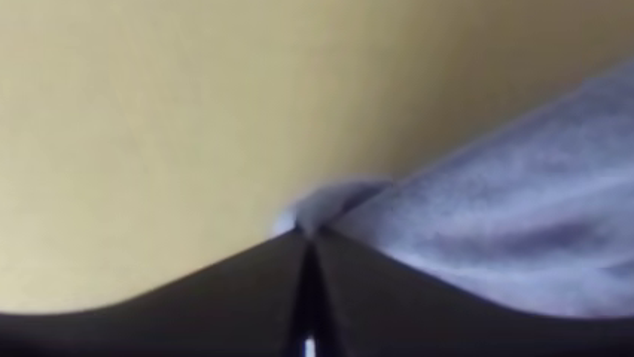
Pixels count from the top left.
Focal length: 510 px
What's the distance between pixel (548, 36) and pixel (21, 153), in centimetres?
39.7 cm
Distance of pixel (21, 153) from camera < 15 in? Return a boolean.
true
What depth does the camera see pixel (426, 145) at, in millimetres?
330 mm
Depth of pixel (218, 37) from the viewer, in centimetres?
33.5 cm
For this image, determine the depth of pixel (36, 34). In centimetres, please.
32.2 cm
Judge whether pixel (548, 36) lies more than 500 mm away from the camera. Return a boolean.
false
